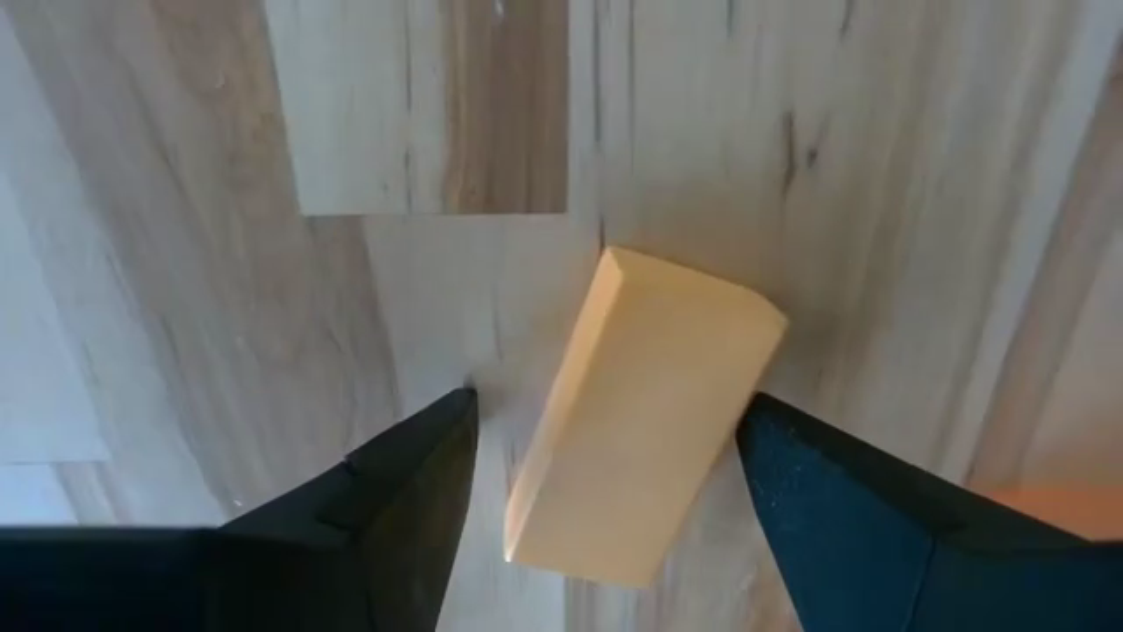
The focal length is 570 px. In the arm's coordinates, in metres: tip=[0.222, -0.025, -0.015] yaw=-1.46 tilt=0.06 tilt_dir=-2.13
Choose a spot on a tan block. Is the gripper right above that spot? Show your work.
Tan block: pixel (644, 418)
Spot straight below the gripper: (618, 420)
Gap right in the picture ≈ 0.003 m
Gap up in the picture ≈ 0.008 m
Picture right, in the arm's axes = (cos(yaw), sin(yaw)) = (cos(-1.46), sin(-1.46)) = (0.111, -0.994)
Picture up, in the arm's axes = (-sin(yaw), cos(yaw)) = (0.994, 0.111)
Move = gap right * picture right + gap up * picture up = 0.003 * (0.111, -0.994) + 0.008 * (0.994, 0.111) = (0.008, -0.002) m
New position = tip + move = (0.222, -0.025) + (0.008, -0.002) = (0.230, -0.027) m
Length of the move = sqrt(0.008^2 + (-0.002)^2) = 0.008 m
Lined up (within 0.02 m)? 0.008 < 0.02, so yes
